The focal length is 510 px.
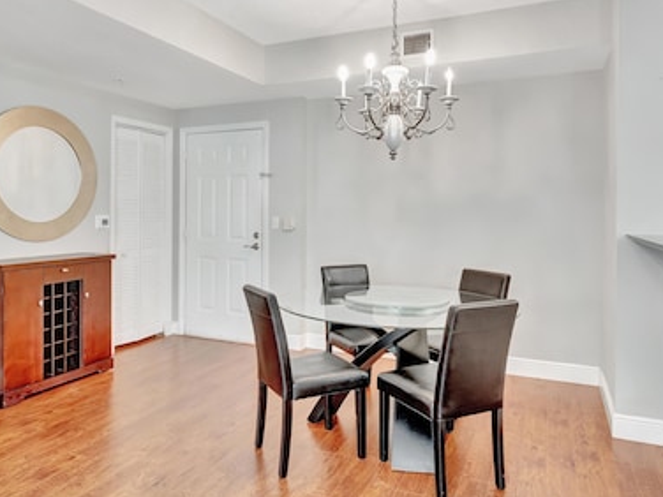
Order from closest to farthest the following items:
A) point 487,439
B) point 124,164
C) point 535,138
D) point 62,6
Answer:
point 62,6, point 487,439, point 535,138, point 124,164

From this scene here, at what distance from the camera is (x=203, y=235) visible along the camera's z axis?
5.07m

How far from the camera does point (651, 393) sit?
2915mm

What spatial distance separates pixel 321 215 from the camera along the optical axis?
470 cm

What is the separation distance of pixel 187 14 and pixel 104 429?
262 cm

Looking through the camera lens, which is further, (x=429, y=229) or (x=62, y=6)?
(x=429, y=229)

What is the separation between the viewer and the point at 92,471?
2523 millimetres

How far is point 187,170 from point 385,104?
2.92m

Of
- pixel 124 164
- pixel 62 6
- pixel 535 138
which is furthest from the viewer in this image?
pixel 124 164

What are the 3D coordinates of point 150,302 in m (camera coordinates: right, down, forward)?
(-1.79, 0.52, 5.00)

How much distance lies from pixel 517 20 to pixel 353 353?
2.42 meters

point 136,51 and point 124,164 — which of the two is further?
point 124,164

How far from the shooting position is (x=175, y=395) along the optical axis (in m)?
3.55

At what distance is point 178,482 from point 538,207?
3.08 meters

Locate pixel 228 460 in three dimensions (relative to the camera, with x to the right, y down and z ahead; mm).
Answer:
(-529, 1071, 2642)

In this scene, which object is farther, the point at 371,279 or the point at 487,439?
the point at 371,279

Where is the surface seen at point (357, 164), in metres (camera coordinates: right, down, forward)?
(0.22, -0.76, 4.51)

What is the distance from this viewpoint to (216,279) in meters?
5.03

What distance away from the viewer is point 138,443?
2827 millimetres

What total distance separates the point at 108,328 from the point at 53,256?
71 centimetres

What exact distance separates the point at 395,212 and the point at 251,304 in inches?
83.7

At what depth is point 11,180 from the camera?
12.0ft

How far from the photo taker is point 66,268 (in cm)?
371
